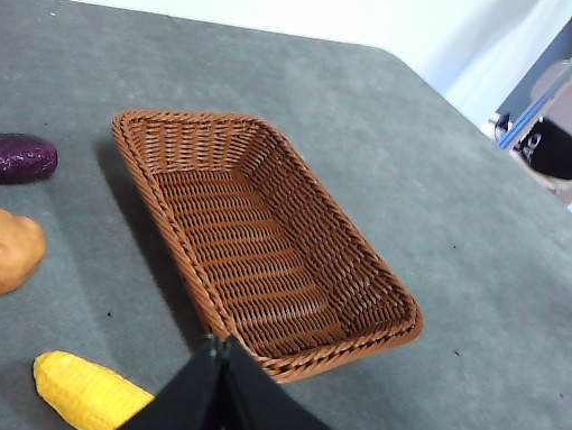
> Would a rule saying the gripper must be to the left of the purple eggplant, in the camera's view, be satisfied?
no
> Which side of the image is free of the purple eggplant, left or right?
right
